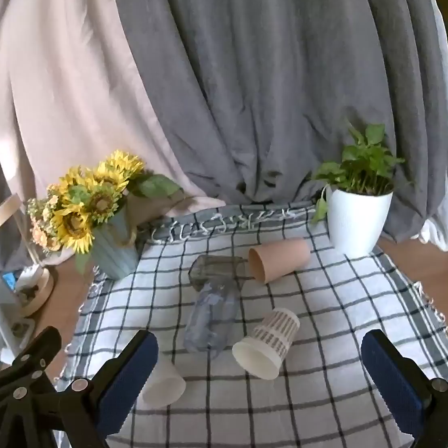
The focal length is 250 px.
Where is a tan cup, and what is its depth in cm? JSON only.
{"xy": [272, 260], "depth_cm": 44.5}
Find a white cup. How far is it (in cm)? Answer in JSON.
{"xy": [260, 353], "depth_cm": 29.8}
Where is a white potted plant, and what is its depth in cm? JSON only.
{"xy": [359, 186], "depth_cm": 46.4}
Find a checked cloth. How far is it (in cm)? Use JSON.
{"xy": [240, 439], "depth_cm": 26.5}
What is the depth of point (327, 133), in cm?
52.4
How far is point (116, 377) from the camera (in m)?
0.069
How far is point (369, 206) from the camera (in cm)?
42.1
